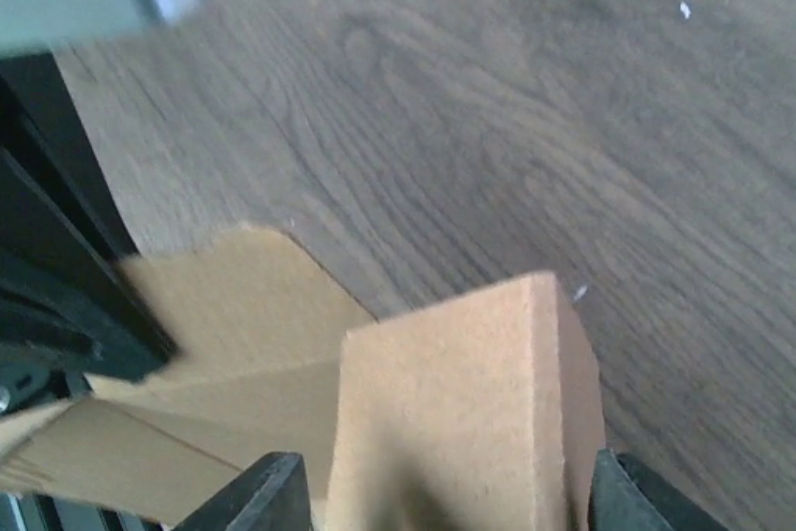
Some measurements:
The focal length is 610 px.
Query: Tell me the sideways distance I'd have to cover to line up with the paper box at (256, 317). [millimeters] Tell me briefly.
Result: About 47 millimetres left.
Query: In the approach direction, what's the distance between the fingertips and the paper box at (256, 317)? [millimeters] Tell me briefly.
Result: 58 millimetres forward.
